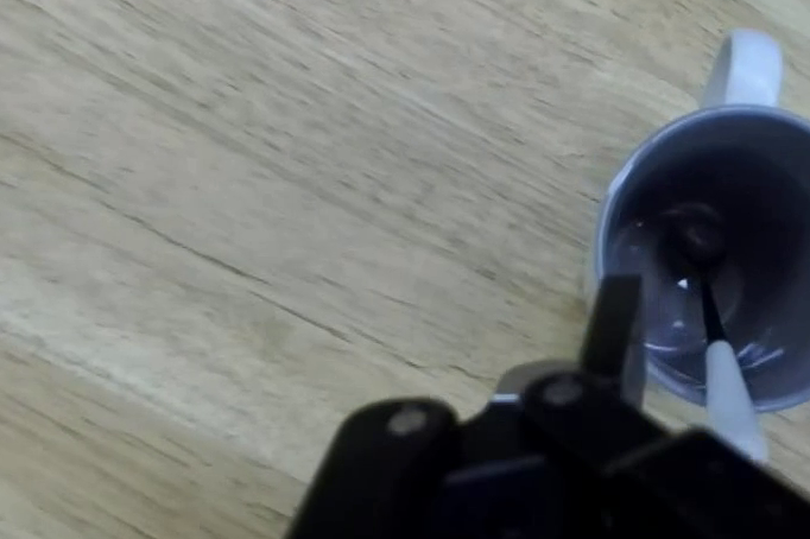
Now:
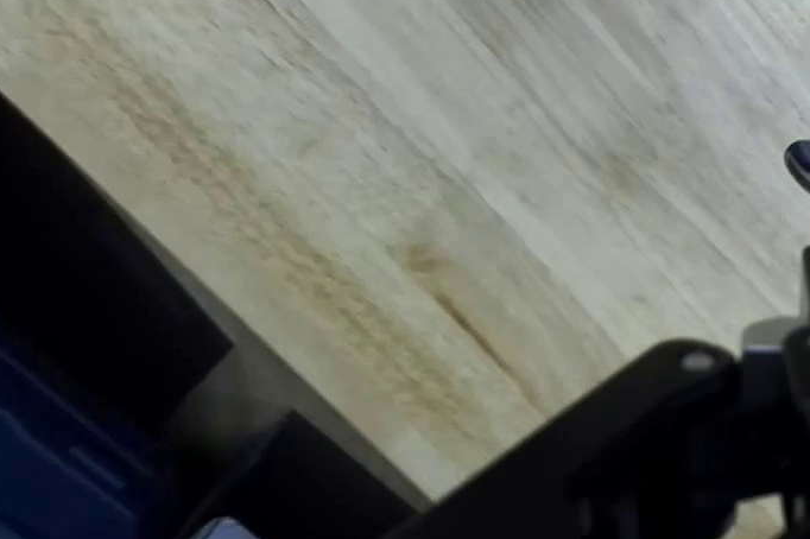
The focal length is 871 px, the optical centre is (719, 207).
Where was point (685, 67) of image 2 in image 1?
out of view
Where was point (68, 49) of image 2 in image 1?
out of view
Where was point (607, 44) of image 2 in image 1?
out of view
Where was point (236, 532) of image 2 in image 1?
out of view
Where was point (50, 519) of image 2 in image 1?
out of view
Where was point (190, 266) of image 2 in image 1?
out of view
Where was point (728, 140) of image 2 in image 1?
out of view
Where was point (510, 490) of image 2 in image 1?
on the gripper
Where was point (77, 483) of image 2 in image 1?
out of view
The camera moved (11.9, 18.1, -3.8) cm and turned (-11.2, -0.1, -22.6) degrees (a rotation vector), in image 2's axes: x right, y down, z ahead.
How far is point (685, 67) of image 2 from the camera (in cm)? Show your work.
In image 1: out of view, so can't triangulate
Estimated depth ~ 45.0 cm
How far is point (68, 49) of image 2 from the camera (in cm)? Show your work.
In image 1: out of view, so can't triangulate
Estimated depth ~ 38.6 cm
